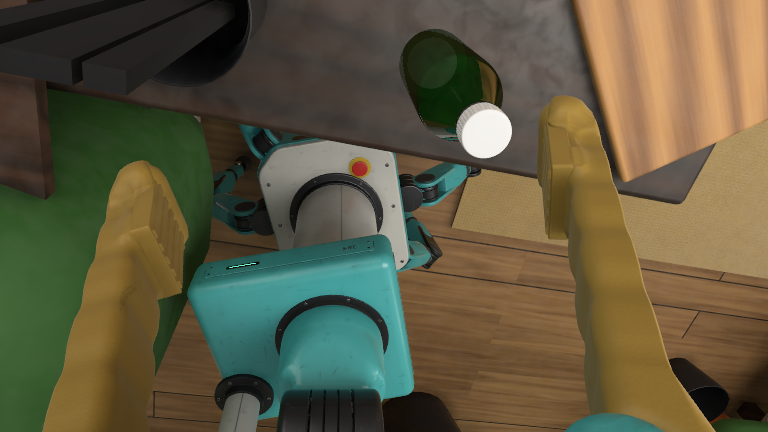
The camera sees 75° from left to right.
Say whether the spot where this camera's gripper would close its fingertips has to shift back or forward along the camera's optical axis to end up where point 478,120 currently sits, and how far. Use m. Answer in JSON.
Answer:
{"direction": "forward", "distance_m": 0.148}

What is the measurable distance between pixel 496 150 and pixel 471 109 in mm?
32

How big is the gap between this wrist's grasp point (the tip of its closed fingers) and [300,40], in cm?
36.9

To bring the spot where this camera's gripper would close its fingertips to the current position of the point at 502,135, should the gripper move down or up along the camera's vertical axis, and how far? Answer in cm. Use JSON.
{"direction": "up", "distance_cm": 3.7}

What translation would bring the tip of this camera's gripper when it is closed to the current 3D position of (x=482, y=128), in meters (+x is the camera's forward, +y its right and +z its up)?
(0.151, 0.074, 0.041)

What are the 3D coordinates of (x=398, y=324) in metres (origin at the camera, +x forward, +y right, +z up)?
(0.742, 0.021, -0.160)

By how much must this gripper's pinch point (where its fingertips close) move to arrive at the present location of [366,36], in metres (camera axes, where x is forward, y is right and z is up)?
(0.328, -0.007, 0.163)

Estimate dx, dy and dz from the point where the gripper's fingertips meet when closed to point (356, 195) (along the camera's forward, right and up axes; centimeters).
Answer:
(87.3, -4.7, 2.7)

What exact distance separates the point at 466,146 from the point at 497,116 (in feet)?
0.089

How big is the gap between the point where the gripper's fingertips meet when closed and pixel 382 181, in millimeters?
918

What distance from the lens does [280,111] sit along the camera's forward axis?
53.3 cm

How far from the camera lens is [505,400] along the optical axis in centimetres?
206.3

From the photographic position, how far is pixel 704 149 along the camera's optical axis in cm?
59.4

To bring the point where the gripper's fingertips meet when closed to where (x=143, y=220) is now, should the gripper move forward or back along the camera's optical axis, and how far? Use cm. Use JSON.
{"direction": "back", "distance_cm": 3.4}

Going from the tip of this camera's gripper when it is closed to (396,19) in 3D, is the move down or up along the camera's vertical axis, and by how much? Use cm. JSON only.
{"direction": "up", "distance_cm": 17.8}

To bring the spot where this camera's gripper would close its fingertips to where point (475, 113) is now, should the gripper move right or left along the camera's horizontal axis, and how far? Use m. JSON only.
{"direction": "right", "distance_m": 0.069}

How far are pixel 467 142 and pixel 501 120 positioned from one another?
26 mm

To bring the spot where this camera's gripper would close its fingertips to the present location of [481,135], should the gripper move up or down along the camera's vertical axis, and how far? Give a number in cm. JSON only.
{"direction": "up", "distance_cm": 3.6}

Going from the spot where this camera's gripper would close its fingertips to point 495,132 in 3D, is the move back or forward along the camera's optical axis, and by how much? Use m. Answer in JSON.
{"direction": "forward", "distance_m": 0.153}

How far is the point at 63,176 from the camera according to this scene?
562 millimetres
